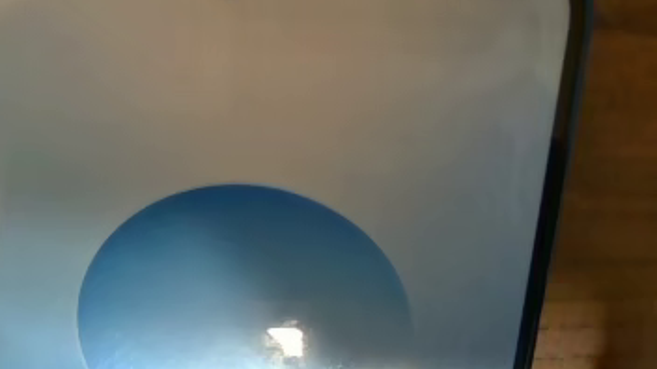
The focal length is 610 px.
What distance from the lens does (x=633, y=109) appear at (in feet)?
0.254

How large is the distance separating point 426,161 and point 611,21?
0.027 m

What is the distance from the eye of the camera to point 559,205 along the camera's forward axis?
0.079 m

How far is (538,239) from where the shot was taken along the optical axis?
0.080m

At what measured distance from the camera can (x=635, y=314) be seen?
8.8 centimetres

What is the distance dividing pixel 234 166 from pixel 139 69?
0.016 metres

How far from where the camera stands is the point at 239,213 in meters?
0.076

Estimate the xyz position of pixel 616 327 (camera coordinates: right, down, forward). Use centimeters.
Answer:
(4.2, 2.1, 8.9)

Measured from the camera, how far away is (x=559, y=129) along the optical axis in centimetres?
7.5

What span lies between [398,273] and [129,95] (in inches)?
1.58

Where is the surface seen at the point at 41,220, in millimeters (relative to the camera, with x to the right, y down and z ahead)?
(-37, 5, 76)

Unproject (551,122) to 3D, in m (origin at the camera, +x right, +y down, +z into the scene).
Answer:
(0.027, -0.007, 0.075)

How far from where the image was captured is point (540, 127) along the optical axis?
0.245 ft

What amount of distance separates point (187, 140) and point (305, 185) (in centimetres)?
1.5

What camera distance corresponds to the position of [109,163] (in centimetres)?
7.3

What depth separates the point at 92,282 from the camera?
0.078 meters
